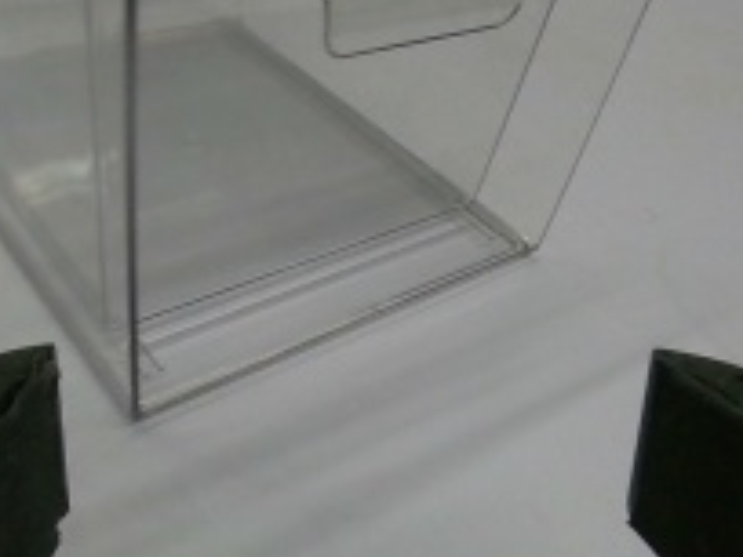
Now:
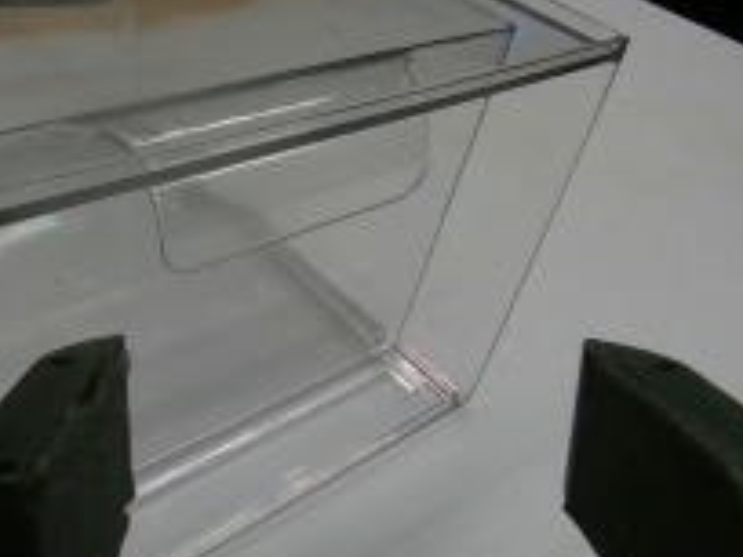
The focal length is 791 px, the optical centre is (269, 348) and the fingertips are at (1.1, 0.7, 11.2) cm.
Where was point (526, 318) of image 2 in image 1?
[585, 195]
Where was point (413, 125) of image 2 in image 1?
out of view
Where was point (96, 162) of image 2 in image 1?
out of view
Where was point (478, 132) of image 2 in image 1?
out of view
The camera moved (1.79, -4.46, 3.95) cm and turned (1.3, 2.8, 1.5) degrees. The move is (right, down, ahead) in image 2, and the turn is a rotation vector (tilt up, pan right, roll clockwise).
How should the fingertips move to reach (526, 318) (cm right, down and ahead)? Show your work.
Match in image 1: (585, 195)
Lens distortion: small
Corrected for the turn = (585, 195) rotated by (-1.3, -2.8, -1.5) degrees = (536, 209)
Parallax in y = 209 − 318 = -109 px
Pixels from centre = 209 − 348 = -139 px
Depth = (focal length × move down − pixels from centre × move ahead) / parallax = (791 × (-4.46) − (-139) × 3.95) / (-109) = (-3527.86 − (-549.05)) / (-109) = -2978.81 / (-109) = 27.3 cm
Right of the camera = (x − centre x) × depth / focal length = (526 − 269) × 27.3 / 791 = 8.9 cm
Down from the camera = (y − centre y) × depth / focal length = (318 − 348) × 27.3 / 791 = -1.0 cm
Offset = (right, down, depth) − fingertips = (8.9, -1.0, 27.3) − (1.1, 0.7, 11.2) = (7.8, -1.7, 16.1) cm
Would the fingertips close on that exact spot? no
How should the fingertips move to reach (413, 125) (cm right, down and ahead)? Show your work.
Match in image 1: out of view, so can't triangulate
Depth by eye ≈ 14.0 cm
Right of the camera = (x − centre x) × depth / focal length = (413 − 269) × 14.0 / 791 = 2.5 cm
Down from the camera = (y − centre y) × depth / focal length = (125 − 348) × 14.0 / 791 = -3.9 cm
Offset = (right, down, depth) − fingertips = (2.5, -3.9, 14.0) − (1.1, 0.7, 11.2) = (1.4, -4.6, 2.8) cm
Would the fingertips close on that exact spot? no
